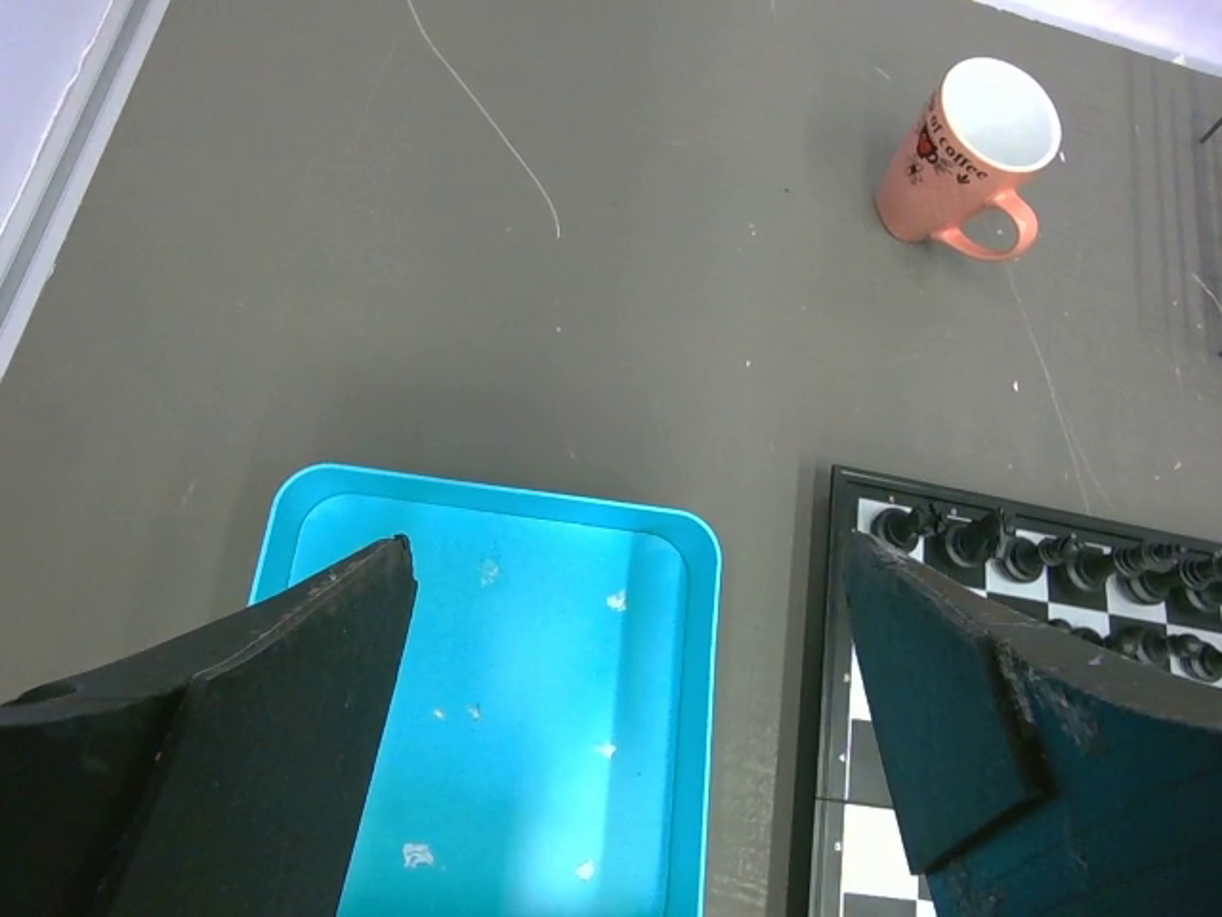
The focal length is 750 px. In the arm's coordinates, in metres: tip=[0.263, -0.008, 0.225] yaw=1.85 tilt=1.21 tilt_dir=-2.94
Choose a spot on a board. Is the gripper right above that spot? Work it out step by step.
Board: pixel (860, 864)
Spot straight below the gripper: (536, 647)
Offset right in the image ≈ 0.145 m
Offset up in the image ≈ -0.092 m
Image right, in the arm's axes = (cos(yaw), sin(yaw)) = (cos(1.85), sin(1.85)) = (-0.276, 0.961)
Image up, in the arm's axes = (-sin(yaw), cos(yaw)) = (-0.961, -0.276)
Move = offset right × image right + offset up × image up = 0.145 × (-0.276, 0.961) + (-0.092) × (-0.961, -0.276) = (0.048, 0.165) m
New position = tip + move = (0.263, -0.008) + (0.048, 0.165) = (0.311, 0.157) m
Length of the move = √(0.048² + 0.165²) = 0.172 m
Lined up (within 0.02 m)? 0.172 ≥ 0.02, so no
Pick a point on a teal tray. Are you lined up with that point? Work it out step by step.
Teal tray: pixel (541, 784)
Spot straight below the gripper: (536, 647)
Offset right in the image ≈ 0.005 m
Offset up in the image ≈ -0.059 m
Image right, in the arm's axes = (cos(yaw), sin(yaw)) = (cos(1.85), sin(1.85)) = (-0.276, 0.961)
Image up, in the arm's axes = (-sin(yaw), cos(yaw)) = (-0.961, -0.276)
Move = offset right × image right + offset up × image up = 0.005 × (-0.276, 0.961) + (-0.059) × (-0.961, -0.276) = (0.055, 0.021) m
New position = tip + move = (0.263, -0.008) + (0.055, 0.021) = (0.318, 0.013) m
Length of the move = √(0.055² + 0.021²) = 0.059 m
Lined up (within 0.02 m)? 0.059 ≥ 0.02, so no
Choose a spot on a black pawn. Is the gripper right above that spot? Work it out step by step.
Black pawn: pixel (1024, 558)
Spot straight below the gripper: (536, 647)
Offset right in the image ≈ 0.238 m
Offset up in the image ≈ 0.045 m
Image right, in the arm's axes = (cos(yaw), sin(yaw)) = (cos(1.85), sin(1.85)) = (-0.276, 0.961)
Image up, in the arm's axes = (-sin(yaw), cos(yaw)) = (-0.961, -0.276)
Move = offset right × image right + offset up × image up = 0.238 × (-0.276, 0.961) + 0.045 × (-0.961, -0.276) = (-0.109, 0.216) m
New position = tip + move = (0.263, -0.008) + (-0.109, 0.216) = (0.154, 0.208) m
Length of the move = √((-0.109)² + 0.216²) = 0.242 m
Lined up (within 0.02 m)? 0.242 ≥ 0.02, so no
